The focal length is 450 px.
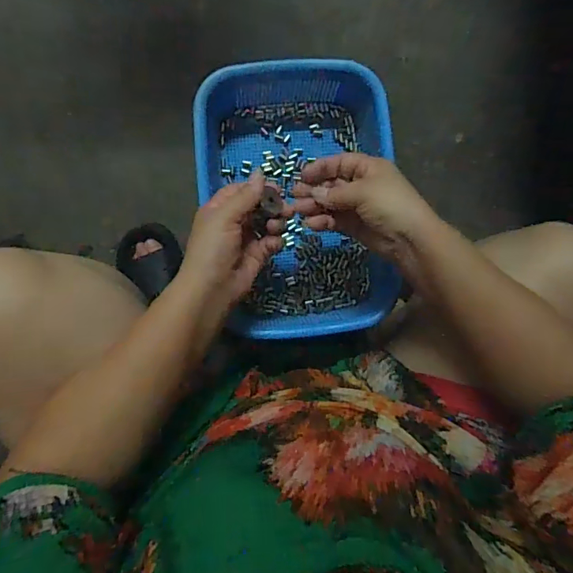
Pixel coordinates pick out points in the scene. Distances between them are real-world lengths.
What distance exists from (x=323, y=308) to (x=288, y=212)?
15.8 cm

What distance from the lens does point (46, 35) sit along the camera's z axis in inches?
34.07

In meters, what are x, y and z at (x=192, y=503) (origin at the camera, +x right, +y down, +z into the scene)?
(-0.065, 0.152, 0.314)

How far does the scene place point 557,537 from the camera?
0.264 meters

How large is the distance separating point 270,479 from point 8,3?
0.974m

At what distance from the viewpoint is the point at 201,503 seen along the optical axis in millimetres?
315

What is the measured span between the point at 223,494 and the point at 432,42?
82.5 centimetres

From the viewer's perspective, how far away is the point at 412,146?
881 millimetres

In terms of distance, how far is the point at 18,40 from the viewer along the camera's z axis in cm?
86.3

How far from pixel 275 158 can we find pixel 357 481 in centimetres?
37.5

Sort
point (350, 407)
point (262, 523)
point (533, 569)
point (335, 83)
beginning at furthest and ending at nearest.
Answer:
1. point (335, 83)
2. point (350, 407)
3. point (262, 523)
4. point (533, 569)

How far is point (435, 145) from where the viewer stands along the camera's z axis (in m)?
0.843

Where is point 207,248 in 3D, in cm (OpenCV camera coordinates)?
(-6.7, -3.2, 38.3)

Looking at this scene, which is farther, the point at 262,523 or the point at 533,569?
the point at 262,523

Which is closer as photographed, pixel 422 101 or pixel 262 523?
pixel 262 523

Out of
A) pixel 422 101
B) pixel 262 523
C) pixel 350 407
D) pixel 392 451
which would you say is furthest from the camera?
pixel 422 101

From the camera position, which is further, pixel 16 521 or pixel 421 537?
pixel 16 521

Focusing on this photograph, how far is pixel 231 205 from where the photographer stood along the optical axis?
1.312 ft

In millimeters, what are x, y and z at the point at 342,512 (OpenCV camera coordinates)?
(37, 150, 295)

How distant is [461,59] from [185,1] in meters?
0.533

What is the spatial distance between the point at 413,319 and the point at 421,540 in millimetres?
276

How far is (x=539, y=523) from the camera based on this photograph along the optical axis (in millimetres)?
280

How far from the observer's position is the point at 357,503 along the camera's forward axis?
301 millimetres
